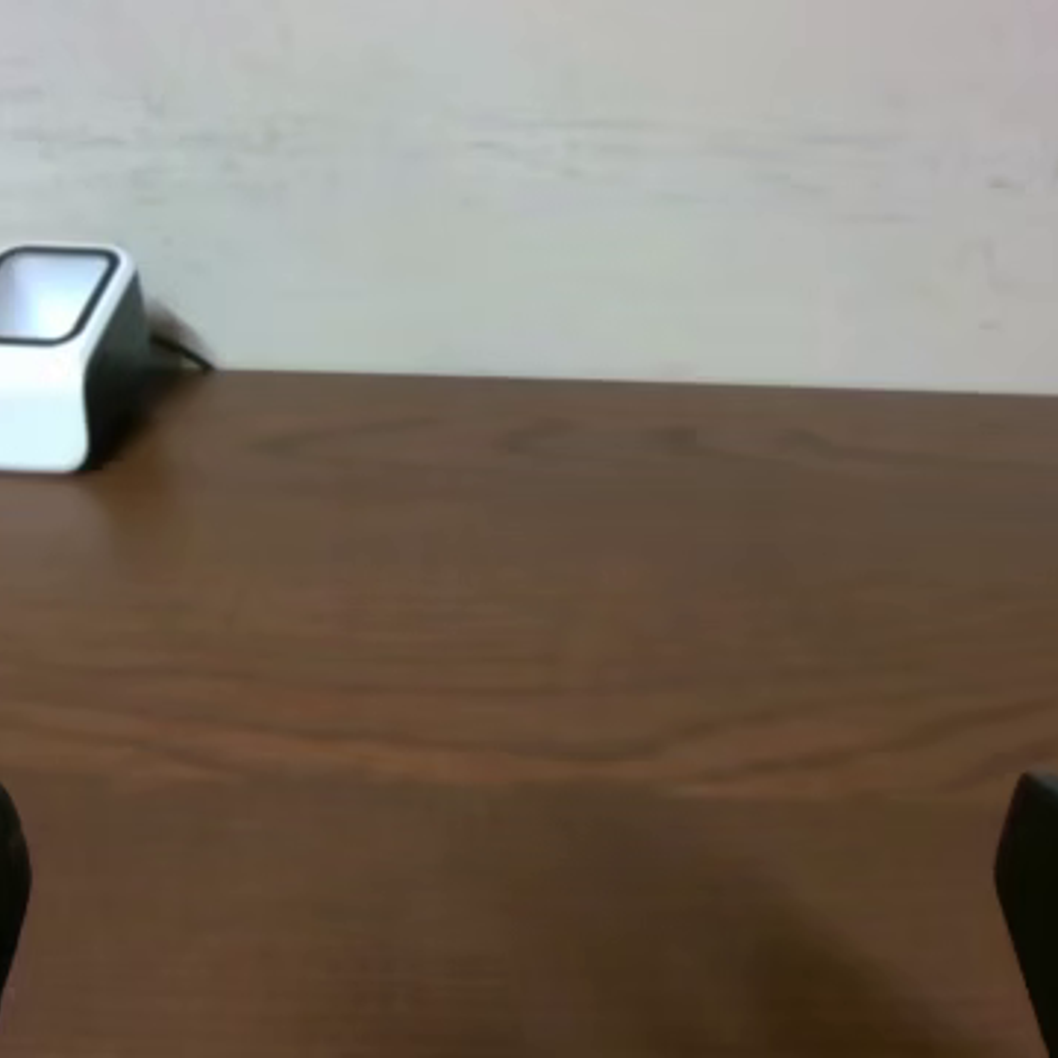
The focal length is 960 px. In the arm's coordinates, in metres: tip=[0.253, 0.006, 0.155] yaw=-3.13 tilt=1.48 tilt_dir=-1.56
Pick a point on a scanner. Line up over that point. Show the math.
Scanner: at (27, 360)
Going straight down, the gripper lands: below the image
Gap right in the image ≈ -0.231 m
Gap up in the image ≈ 0.376 m
Image right, in the arm's axes = (cos(yaw), sin(yaw)) = (cos(-3.13), sin(-3.13)) = (-1.000, -0.012)
Image up, in the arm's axes = (-sin(yaw), cos(yaw)) = (0.012, -1.000)
Move = gap right · image right + gap up · image up = -0.231 · (-1.000, -0.012) + 0.376 · (0.012, -1.000) = (0.236, -0.373) m
New position = tip + move = (0.253, 0.006) + (0.236, -0.373) = (0.489, -0.367) m
Distance to move = √(0.236² + (-0.373)²) = 0.441 m
Lined up before the move (within 0.02 m)? 0.441 ≥ 0.02, so no
